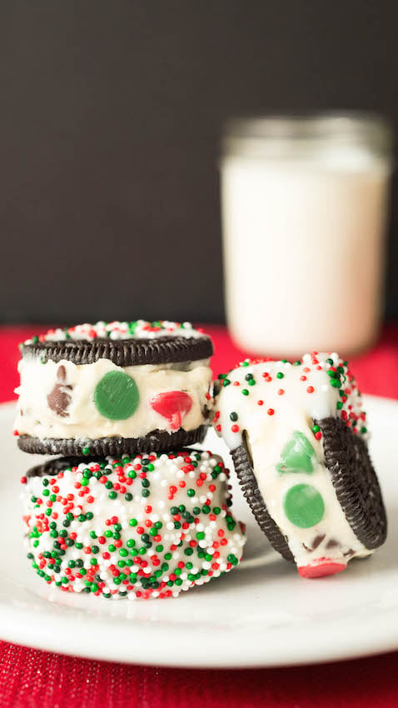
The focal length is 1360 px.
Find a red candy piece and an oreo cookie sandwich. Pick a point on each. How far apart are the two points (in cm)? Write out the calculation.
Red candy piece: at (321, 568), depth ≈ 31.9 cm
Oreo cookie sandwich: at (303, 459), depth ≈ 31.3 cm
Gap across the image ≈ 2.6 cm
Depth gap = 31.9 - 31.3 = 0.6 cm
Total distance = √(gap across the image² + depth gap²) = √(2.6² + 0.6²) = 2.7 cm
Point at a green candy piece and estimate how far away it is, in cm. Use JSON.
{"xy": [116, 396], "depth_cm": 31.5}
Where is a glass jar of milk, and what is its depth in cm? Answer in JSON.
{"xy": [305, 231], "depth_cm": 53.1}
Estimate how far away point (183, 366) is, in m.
0.327
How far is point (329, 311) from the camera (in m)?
0.544
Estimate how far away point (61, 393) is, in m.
0.317
